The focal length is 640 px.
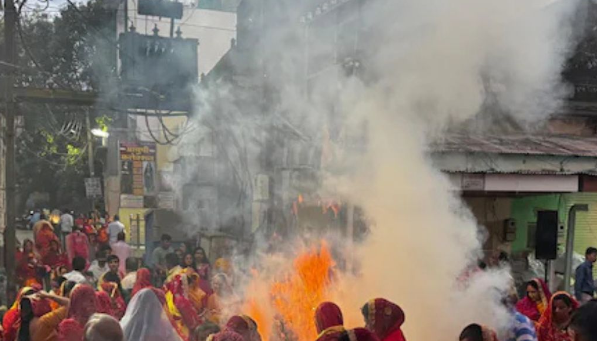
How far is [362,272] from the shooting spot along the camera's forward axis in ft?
32.4

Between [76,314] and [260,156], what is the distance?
39.6 feet

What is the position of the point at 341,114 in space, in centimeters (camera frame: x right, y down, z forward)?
(79, -103, 1199)

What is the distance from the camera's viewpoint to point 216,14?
3244 centimetres

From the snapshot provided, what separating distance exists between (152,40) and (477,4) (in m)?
11.3

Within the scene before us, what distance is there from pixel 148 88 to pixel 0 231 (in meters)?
7.16

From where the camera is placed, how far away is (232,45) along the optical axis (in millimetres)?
19230

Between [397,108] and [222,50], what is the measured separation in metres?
23.0

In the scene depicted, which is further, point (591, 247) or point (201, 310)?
point (591, 247)

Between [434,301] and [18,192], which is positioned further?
[18,192]

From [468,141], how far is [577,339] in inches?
363

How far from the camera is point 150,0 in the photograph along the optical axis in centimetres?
2159

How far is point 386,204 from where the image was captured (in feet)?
32.7

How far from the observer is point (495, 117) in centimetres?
1349

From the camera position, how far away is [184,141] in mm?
24463

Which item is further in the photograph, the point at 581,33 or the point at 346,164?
the point at 581,33

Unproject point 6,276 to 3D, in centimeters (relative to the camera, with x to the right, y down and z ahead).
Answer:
(-520, 189, 1139)

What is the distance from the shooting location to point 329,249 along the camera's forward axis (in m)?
11.1

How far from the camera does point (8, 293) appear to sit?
11136 mm

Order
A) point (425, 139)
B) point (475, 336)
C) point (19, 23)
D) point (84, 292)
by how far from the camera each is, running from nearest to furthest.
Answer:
point (475, 336) → point (84, 292) → point (425, 139) → point (19, 23)

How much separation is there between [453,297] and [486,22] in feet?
18.8

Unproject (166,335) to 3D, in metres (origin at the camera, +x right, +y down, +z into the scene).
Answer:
(-1.03, 1.30, 4.98)

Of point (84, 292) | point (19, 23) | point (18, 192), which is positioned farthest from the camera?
point (18, 192)
